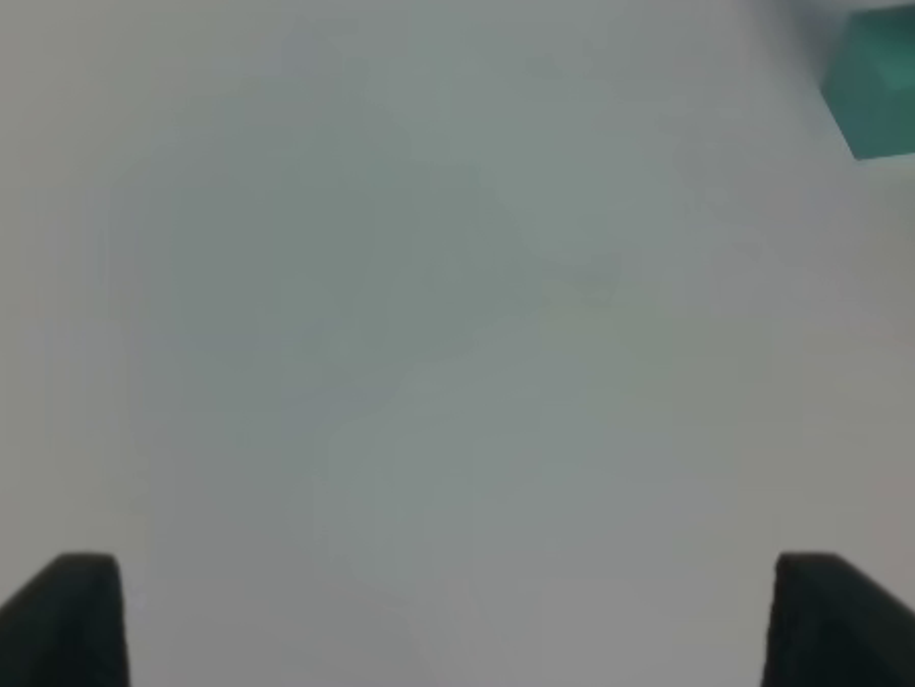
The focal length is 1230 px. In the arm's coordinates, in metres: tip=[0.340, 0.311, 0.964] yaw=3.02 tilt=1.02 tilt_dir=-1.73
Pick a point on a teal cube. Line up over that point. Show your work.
Teal cube: pixel (907, 80)
Spot straight below the gripper: below the image
Gap right in the image ≈ 0.188 m
Gap up in the image ≈ 0.279 m
Image right, in the arm's axes = (cos(yaw), sin(yaw)) = (cos(3.02), sin(3.02)) = (-0.993, 0.121)
Image up, in the arm's axes = (-sin(yaw), cos(yaw)) = (-0.121, -0.993)
Move = gap right · image right + gap up · image up = 0.188 · (-0.993, 0.121) + 0.279 · (-0.121, -0.993) = (-0.220, -0.254) m
Target = tip + move = (0.340, 0.311) + (-0.220, -0.254) = (0.120, 0.057) m
Distance to move = √((-0.220)² + (-0.254)²) = 0.336 m
Lined up to begin with (within 0.02 m)? 0.336 ≥ 0.02, so no
